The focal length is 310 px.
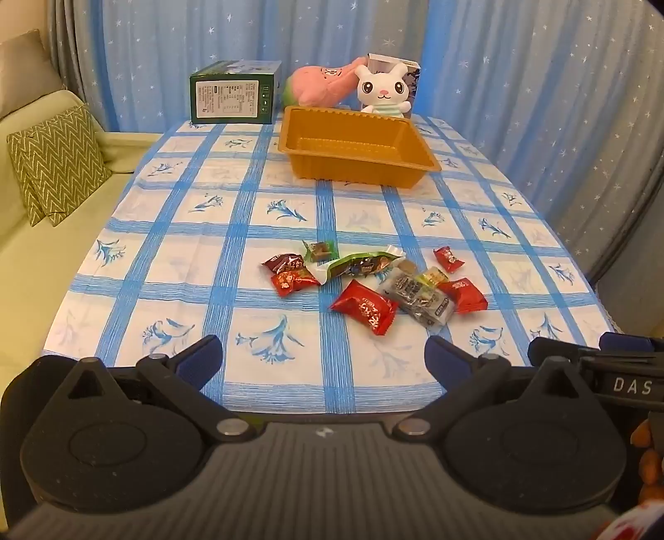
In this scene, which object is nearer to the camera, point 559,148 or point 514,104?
point 514,104

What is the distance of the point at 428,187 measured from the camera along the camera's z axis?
55.4cm

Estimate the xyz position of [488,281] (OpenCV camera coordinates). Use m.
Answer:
(0.230, 0.027, 0.389)

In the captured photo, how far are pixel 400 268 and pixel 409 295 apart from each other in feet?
0.178

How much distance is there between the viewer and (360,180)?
0.520m

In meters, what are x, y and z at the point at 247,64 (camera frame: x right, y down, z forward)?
(-0.214, -0.552, 0.716)

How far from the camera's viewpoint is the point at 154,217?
40.9 cm

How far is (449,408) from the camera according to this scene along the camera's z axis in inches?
2.58

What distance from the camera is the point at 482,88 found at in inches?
31.33

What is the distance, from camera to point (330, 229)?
0.433m

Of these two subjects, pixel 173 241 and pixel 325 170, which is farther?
pixel 325 170

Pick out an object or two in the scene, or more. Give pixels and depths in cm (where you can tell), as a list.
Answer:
- white rabbit plush (384, 89): 63.1 cm
- clear grey packet (420, 300)
- long green packet (359, 265): 35.6 cm
- zigzag cushion (57, 161)
- green box (232, 94): 62.6 cm
- pink plush (319, 86): 68.5 cm

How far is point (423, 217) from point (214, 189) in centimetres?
34.3

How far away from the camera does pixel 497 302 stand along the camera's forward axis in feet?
1.195

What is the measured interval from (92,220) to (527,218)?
1.293m

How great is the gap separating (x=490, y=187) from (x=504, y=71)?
21.14 inches

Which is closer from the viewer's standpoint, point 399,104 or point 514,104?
point 399,104

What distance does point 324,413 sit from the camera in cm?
24.8
